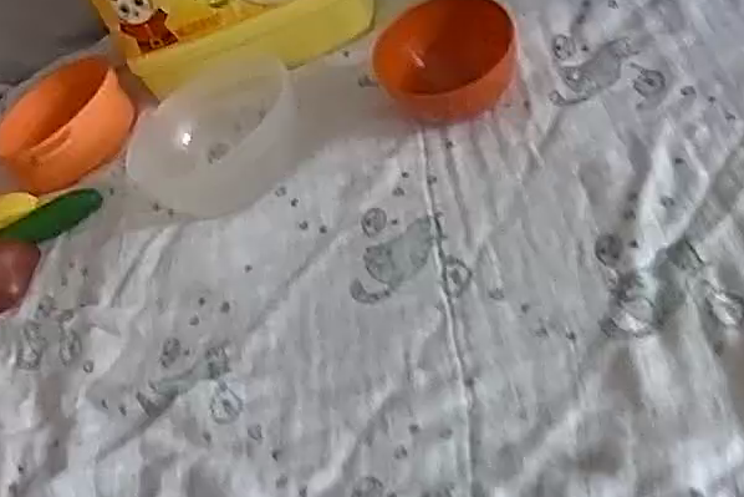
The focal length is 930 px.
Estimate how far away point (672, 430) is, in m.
0.281
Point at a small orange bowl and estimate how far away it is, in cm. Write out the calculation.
Position in the image: (446, 60)
Endpoints: (372, 57), (515, 57)
Size in the image = 515 − 372 = 143 px
Real size ≈ 6.5 cm
Distance = focal length × real size ÷ size in the image = 930 × 6.5 ÷ 143 = 42.3 cm
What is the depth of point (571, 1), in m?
0.434
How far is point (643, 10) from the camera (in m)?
0.418
